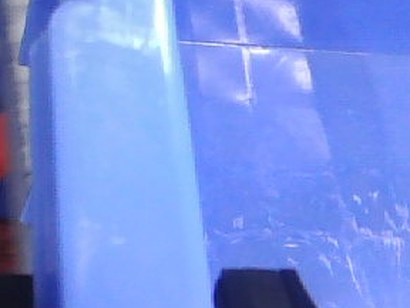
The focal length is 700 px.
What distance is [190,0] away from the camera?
1.013 ft

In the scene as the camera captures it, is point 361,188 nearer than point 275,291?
No

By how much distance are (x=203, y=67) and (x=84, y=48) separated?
0.709 feet

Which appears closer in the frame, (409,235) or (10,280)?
(10,280)

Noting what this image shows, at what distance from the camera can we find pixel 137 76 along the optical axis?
0.103m

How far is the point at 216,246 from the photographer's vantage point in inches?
11.40

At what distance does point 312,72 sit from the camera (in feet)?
1.100

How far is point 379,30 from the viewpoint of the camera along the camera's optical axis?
13.37 inches

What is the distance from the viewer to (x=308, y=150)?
0.319 m

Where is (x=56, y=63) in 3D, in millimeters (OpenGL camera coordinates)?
(-22, 13, -101)

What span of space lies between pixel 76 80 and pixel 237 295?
0.037 m

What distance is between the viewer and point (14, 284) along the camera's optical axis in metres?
0.098

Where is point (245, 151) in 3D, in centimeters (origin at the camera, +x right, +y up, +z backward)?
(1.7, 0.1, -30.9)

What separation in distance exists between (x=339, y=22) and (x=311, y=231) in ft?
0.321

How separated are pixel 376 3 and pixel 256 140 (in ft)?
0.269

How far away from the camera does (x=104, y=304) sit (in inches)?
3.39

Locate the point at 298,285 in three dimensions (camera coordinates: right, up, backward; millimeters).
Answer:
(12, -18, -100)

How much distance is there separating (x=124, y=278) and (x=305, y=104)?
0.814 feet

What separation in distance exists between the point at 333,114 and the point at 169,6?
0.751ft

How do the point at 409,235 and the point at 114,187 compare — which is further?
the point at 409,235

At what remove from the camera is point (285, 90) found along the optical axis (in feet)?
1.072
